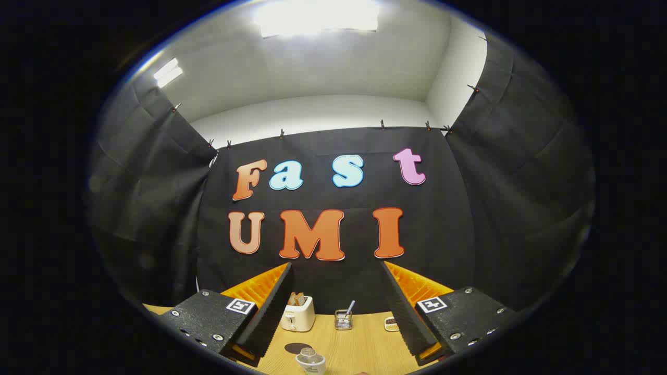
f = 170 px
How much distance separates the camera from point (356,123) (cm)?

approx. 172 cm

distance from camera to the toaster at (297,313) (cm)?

approx. 47 cm

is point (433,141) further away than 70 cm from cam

yep

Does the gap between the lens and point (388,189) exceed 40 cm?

yep

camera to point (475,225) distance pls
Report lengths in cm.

approx. 73 cm

